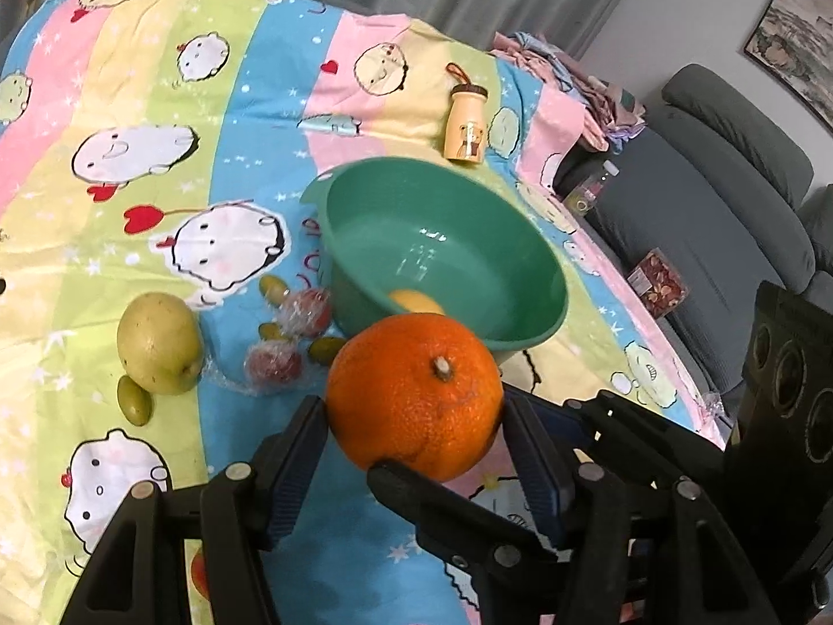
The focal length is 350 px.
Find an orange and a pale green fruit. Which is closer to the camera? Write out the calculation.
Orange: at (413, 397), depth ≈ 10.2 cm
Pale green fruit: at (159, 342), depth ≈ 14.5 cm
Depths: 10.2 < 14.5
Closer: orange
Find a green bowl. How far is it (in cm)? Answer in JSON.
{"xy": [534, 281], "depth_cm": 31.0}
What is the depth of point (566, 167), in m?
0.837
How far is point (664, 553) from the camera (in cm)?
5.2
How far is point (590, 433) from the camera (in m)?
0.129
